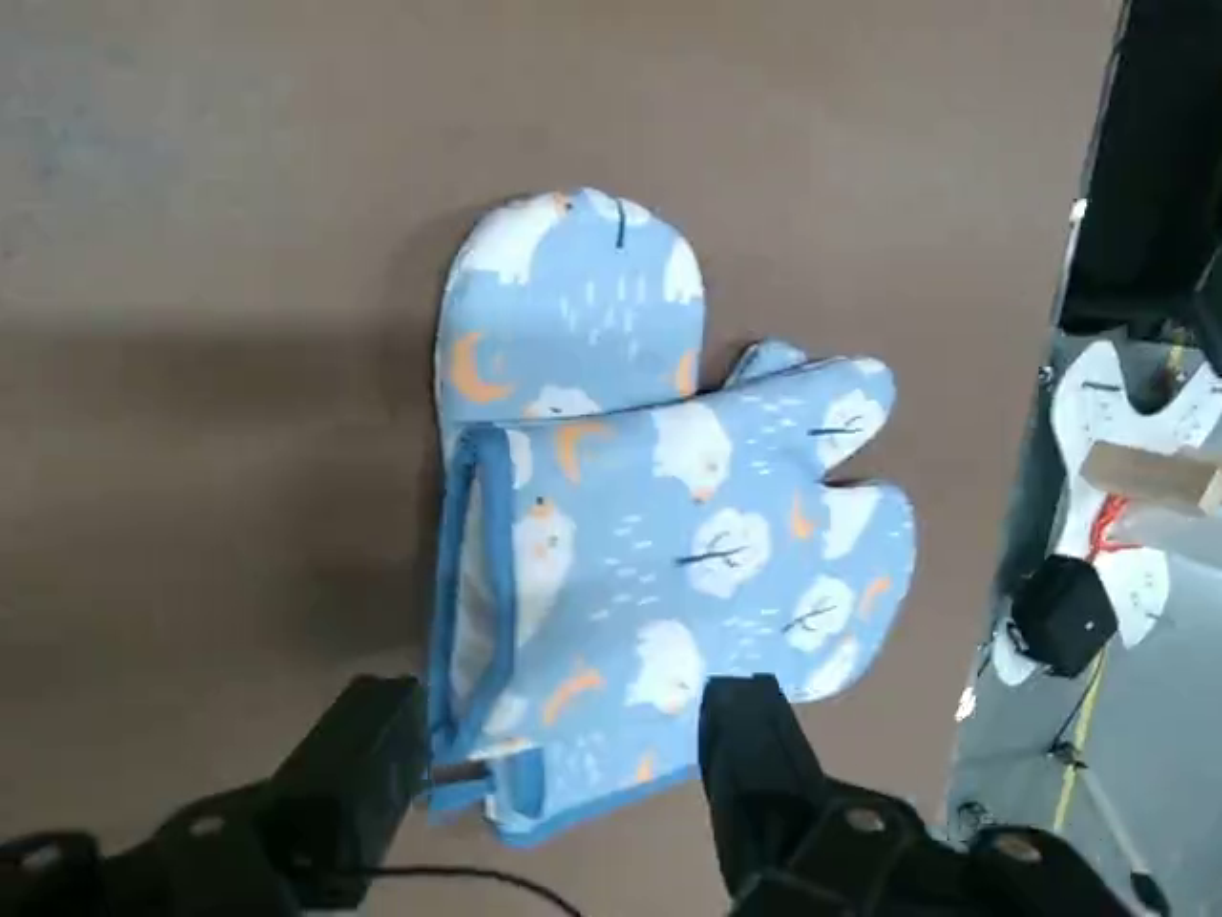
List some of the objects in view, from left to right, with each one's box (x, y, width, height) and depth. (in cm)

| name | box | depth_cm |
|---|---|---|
| blue oven mitt | [430, 359, 485, 483] | 25.8 |
| blue oven mitt | [433, 189, 373, 653] | 26.1 |
| wooden block | [1081, 441, 141, 73] | 159.8 |

